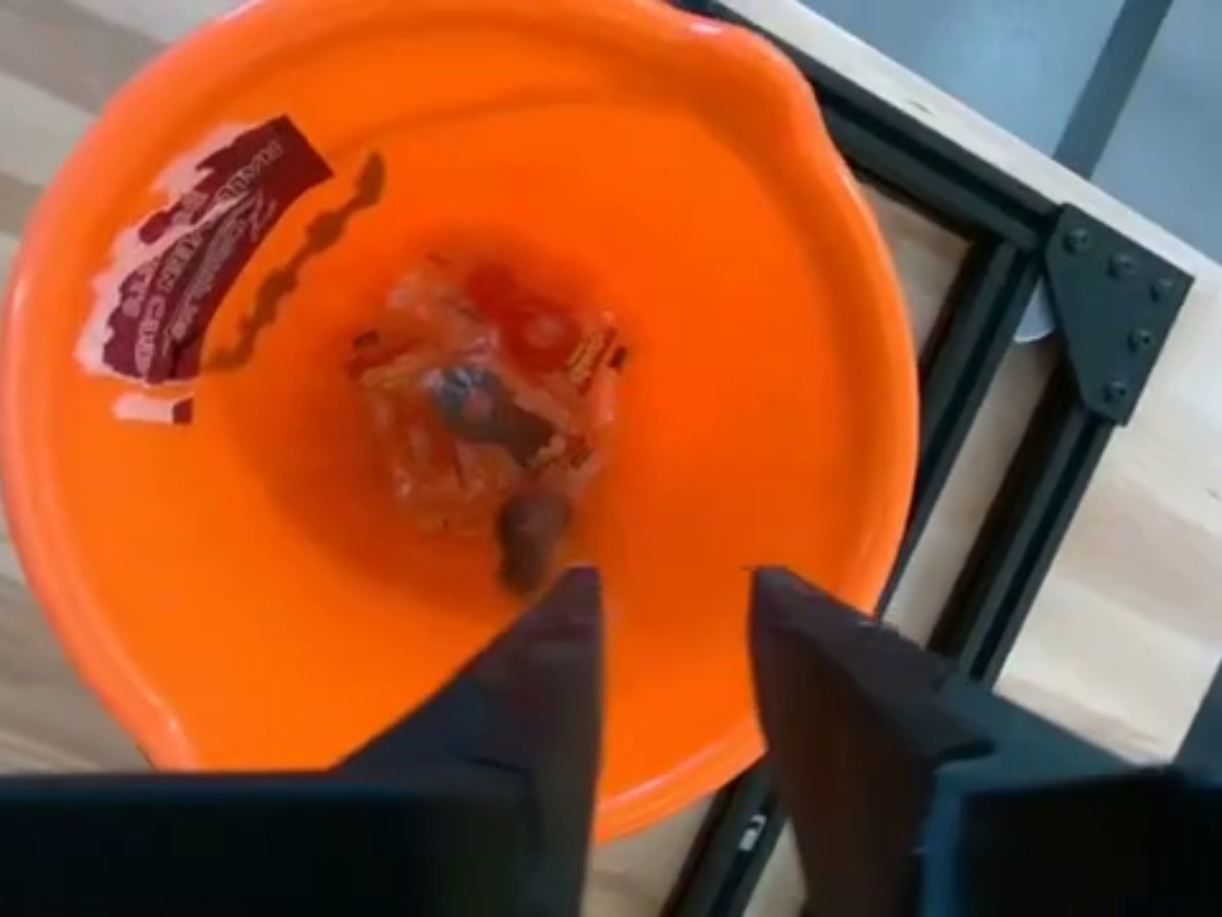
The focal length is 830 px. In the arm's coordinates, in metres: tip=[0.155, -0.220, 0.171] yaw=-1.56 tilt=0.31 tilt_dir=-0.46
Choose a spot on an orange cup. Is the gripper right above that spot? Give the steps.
Orange cup: at (311, 510)
Where the gripper would land: (567, 473)
Offset right in the image ≈ -0.078 m
Offset up in the image ≈ -0.008 m
Image right, in the arm's axes = (cos(yaw), sin(yaw)) = (cos(-1.56), sin(-1.56)) = (0.011, -1.000)
Image up, in the arm's axes = (-sin(yaw), cos(yaw)) = (1.000, 0.011)
Move = offset right × image right + offset up × image up = -0.078 × (0.011, -1.000) + (-0.008) × (1.000, 0.011) = (-0.009, 0.078) m
New position = tip + move = (0.155, -0.220) + (-0.009, 0.078) = (0.146, -0.142) m
Length of the move = √((-0.009)² + 0.078²) = 0.079 m
Lined up (within 0.02 m)? 0.079 ≥ 0.02, so no
